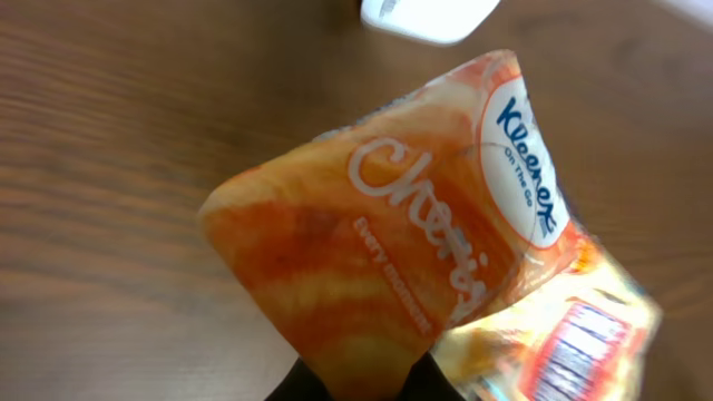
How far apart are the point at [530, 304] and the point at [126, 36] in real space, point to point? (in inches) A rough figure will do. 11 inches
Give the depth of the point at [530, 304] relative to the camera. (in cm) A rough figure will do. 23 centimetres
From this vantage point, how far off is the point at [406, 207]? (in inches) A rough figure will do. 3 inches
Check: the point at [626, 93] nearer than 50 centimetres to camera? yes
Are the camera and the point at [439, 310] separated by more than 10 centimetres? no
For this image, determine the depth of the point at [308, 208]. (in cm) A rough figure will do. 7 centimetres
